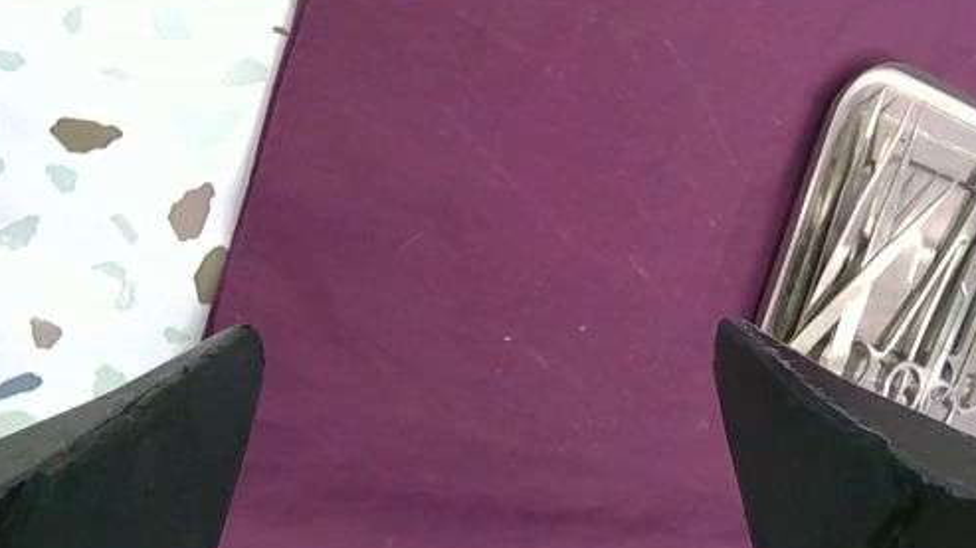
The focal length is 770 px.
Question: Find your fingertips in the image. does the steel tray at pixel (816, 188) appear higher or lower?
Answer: higher

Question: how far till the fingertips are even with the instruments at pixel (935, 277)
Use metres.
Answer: 0.143 m

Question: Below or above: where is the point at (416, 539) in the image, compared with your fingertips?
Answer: below

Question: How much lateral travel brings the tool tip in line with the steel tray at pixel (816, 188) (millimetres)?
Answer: 137 mm to the right

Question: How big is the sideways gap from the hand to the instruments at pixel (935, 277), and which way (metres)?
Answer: 0.209 m to the right

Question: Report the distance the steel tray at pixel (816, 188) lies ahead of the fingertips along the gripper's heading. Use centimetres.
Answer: 15.3 cm

